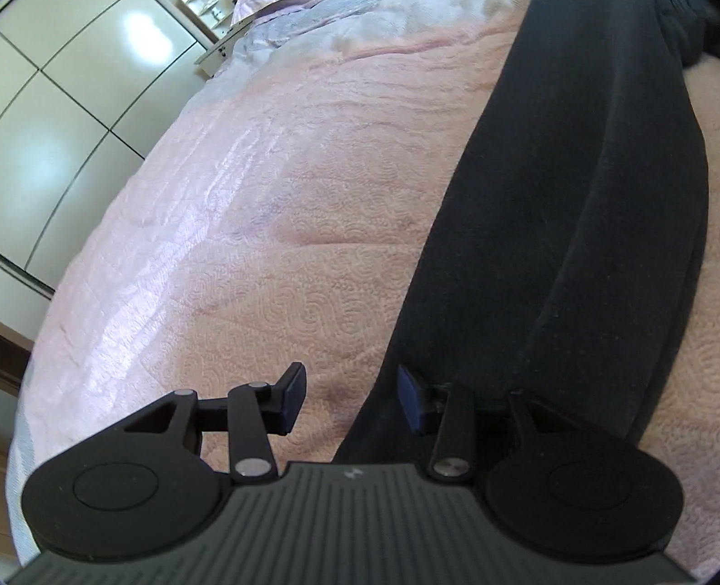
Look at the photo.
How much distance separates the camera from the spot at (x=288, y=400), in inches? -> 4.2 inches
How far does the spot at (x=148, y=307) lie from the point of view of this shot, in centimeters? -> 30.1 centimeters
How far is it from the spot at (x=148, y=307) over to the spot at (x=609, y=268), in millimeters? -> 369 millimeters
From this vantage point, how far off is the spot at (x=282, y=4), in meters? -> 0.722 meters
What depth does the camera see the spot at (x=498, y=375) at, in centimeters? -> 11.8 centimeters
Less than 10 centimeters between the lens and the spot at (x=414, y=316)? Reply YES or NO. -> NO
